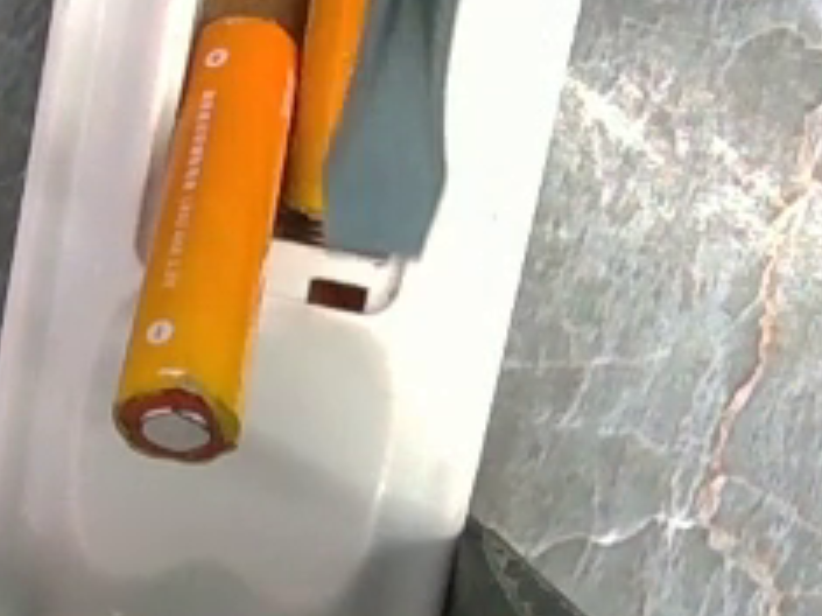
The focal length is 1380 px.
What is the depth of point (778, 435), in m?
0.150
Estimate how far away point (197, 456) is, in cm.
11.6
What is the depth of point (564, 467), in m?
0.150
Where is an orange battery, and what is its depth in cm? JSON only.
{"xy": [183, 355], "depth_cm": 10.5}
